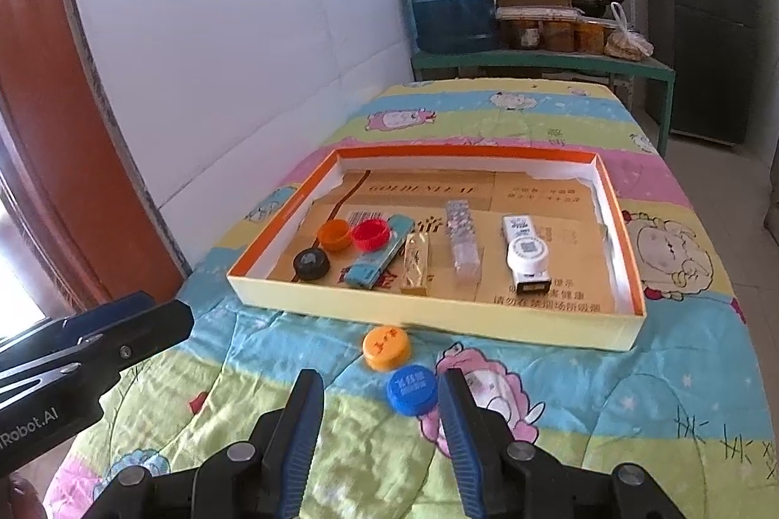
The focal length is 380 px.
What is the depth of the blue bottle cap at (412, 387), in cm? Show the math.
Real span ≈ 3.1 cm
Edge pixels: (412, 364), (412, 416)
Span in the image = 416 - 364 = 52 px
Depth = focal length * real span / span in the image = 380 * 3.1 / 52 = 22.7 cm
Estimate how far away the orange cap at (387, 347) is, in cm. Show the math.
Real span ≈ 3.0 cm
Edge pixels: (363, 355), (409, 340)
Span in the image = sqrt((409 - 363)^2 + (355 - 340)^2) = 48 px
Depth = focal length * real span / span in the image = 380 * 3.0 / 48 = 23.8 cm
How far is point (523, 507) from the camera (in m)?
0.062
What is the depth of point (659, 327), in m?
0.212
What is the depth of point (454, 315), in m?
0.230
